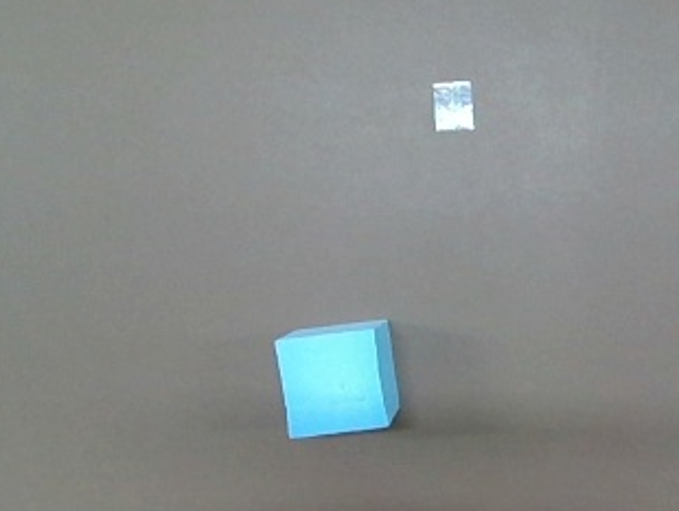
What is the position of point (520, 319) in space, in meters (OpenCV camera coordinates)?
(0.117, 0.041, 0.541)

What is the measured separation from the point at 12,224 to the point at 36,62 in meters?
0.104

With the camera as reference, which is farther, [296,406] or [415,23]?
[415,23]

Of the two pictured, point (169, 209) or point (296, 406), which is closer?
point (296, 406)

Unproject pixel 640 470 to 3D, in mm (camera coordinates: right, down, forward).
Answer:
(199, 141, 530)

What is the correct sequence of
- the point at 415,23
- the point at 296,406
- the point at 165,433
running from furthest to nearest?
the point at 165,433, the point at 415,23, the point at 296,406

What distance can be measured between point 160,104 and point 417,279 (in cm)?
19.6

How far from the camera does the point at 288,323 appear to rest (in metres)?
0.568

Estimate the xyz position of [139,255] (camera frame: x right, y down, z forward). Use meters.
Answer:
(-0.128, 0.002, 0.582)

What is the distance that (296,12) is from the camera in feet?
1.828

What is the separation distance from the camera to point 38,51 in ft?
1.925

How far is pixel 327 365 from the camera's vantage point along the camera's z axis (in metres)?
0.506

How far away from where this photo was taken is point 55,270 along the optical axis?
59.2cm

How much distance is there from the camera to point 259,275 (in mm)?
569

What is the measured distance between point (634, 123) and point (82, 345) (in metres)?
0.388

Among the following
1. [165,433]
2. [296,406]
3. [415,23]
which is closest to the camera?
[296,406]

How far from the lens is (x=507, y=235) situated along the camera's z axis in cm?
54.0

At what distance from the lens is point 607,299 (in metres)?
0.530

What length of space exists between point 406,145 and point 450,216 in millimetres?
52

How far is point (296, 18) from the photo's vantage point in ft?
1.829

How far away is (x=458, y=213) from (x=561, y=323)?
9.7cm

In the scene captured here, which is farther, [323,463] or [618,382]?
[323,463]

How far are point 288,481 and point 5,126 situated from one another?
29.3cm
